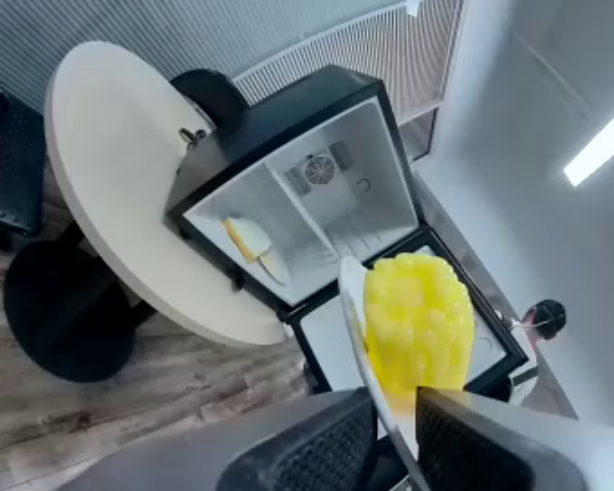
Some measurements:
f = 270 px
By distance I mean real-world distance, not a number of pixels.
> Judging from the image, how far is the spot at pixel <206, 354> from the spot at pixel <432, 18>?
2.39 metres
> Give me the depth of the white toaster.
Not in this picture
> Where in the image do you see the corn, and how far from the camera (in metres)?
<418, 318>, 0.10 metres
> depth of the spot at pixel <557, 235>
2.22 metres
